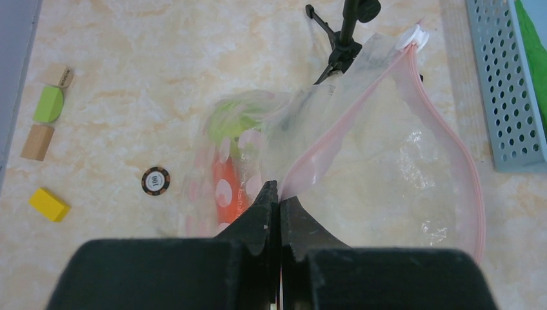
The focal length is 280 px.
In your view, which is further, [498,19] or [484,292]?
[498,19]

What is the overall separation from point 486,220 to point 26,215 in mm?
611

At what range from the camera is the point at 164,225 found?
36.9cm

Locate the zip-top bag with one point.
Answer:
[400,168]

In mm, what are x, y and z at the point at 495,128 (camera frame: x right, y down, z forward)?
(269, -32, 341)

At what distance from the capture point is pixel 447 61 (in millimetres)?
391

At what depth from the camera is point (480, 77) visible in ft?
1.204

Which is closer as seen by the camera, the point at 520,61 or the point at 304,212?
the point at 304,212

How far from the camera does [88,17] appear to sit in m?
0.456

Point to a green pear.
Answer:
(229, 123)

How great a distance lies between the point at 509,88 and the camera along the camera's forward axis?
31.4 centimetres

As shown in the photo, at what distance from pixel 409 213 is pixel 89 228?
0.424m

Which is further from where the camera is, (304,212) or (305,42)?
(305,42)

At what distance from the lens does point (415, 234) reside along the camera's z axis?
0.343 metres

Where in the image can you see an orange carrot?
[228, 194]

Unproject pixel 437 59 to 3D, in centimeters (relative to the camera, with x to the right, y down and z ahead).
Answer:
(22.6, -13.6, 39.2)

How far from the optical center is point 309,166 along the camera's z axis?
0.132 metres

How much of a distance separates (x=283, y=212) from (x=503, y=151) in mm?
351

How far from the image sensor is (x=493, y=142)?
0.349 m

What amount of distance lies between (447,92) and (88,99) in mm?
523
